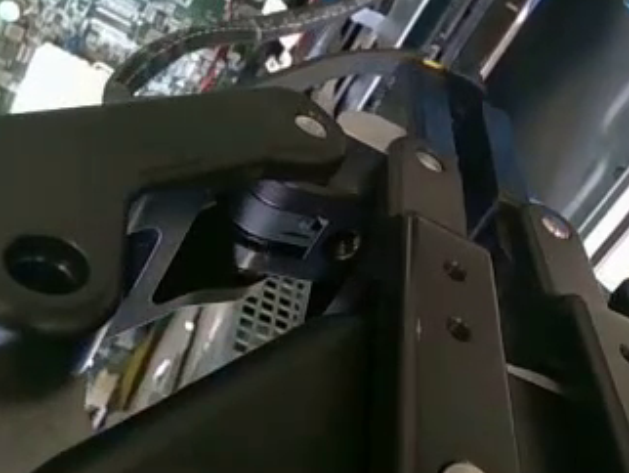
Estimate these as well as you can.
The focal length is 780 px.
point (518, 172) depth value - 5 in
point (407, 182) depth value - 4 in
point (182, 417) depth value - 3 in
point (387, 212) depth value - 4 in
